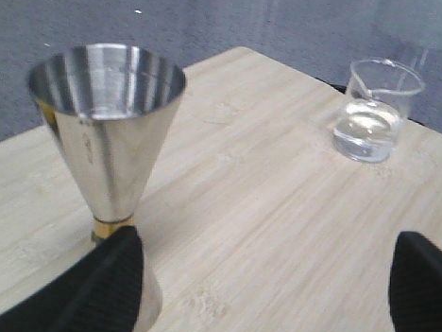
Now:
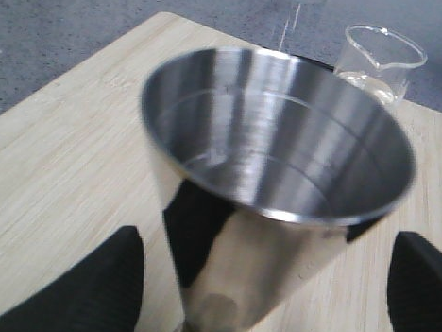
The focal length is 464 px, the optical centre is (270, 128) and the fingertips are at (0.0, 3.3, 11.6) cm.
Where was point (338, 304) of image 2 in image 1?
[270, 265]
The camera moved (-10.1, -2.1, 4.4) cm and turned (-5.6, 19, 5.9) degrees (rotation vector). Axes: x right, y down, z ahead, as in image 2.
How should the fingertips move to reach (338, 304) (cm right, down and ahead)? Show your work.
In image 1: (270, 265)
Lens distortion: small
Corrected for the turn = (270, 265) rotated by (5.6, -19, -5.9) degrees = (125, 230)
Shift in x = 125 - 338 = -213 px
Pixels from centre = 125 - 270 = -145 px
Depth = (focal length * move right - pixels from centre * move ahead) / shift = (464 * (-10.1) - (-145) * 4.4) / (-213) = (-4686.4 - (-638)) / (-213) = -4048.4 / (-213) = 19.0 cm
Right of the camera = (x - centre x) * depth / focal length = (338 - 270) * 19.0 / 464 = 2.8 cm
Down from the camera = (y - centre y) * depth / focal length = (304 - 128) * 19.0 / 464 = 7.2 cm
From the fingertips = (right, down, depth) - fingertips = (2.8, 7.2, 19.0) - (0.0, 3.3, 11.6) = (2.8, 3.9, 7.4) cm
If I closed now, would that point be between the fingertips? no
